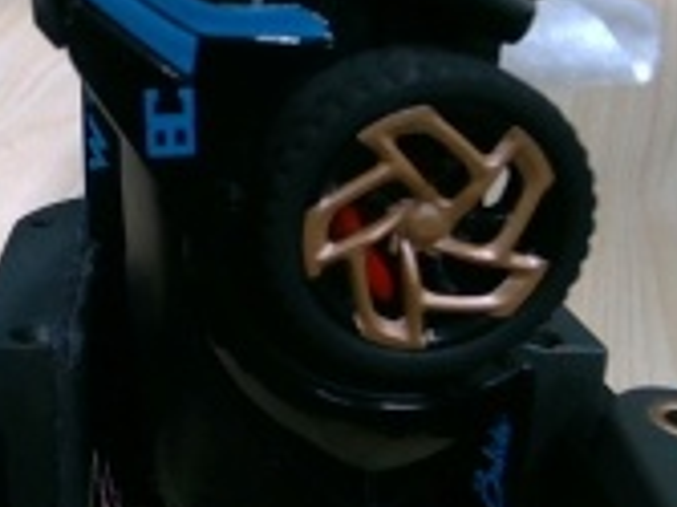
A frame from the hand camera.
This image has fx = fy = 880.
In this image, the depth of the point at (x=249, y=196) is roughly 0.065 metres.
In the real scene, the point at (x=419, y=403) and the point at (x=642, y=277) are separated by 0.175 metres, point to point.
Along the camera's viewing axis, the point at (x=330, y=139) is 0.062 metres out.
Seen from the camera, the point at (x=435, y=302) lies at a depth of 0.069 metres.
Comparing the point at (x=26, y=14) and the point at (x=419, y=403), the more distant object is the point at (x=26, y=14).
